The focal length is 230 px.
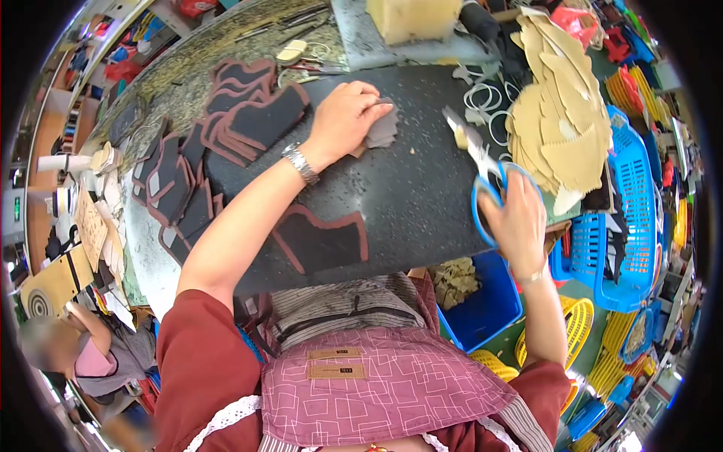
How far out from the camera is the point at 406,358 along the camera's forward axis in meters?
0.223

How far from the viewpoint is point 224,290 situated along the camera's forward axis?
0.228 metres

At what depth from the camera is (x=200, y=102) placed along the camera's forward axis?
0.316m

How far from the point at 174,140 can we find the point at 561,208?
2.116 feet

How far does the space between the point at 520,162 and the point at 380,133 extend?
0.215m

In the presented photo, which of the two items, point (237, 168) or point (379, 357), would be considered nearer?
point (379, 357)

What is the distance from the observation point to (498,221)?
23.8 cm

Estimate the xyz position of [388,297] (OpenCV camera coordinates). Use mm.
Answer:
(54, 115, 393)

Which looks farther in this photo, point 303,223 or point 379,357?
point 303,223

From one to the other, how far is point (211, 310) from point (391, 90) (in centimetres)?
34.9

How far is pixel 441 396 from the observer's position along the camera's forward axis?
177 millimetres

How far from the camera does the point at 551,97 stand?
0.698 ft

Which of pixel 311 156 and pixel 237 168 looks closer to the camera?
pixel 311 156

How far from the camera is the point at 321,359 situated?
218 mm

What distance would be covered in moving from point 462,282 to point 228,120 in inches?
37.21

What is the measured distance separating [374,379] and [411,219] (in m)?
0.206

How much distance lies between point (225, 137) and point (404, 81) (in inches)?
10.82

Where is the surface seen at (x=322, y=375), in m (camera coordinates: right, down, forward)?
(-0.034, 0.139, 0.194)

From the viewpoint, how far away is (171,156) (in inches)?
11.11

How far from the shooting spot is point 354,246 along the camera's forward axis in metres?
0.308

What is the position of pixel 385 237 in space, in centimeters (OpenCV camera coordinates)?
(3.9, 0.7, 31.2)
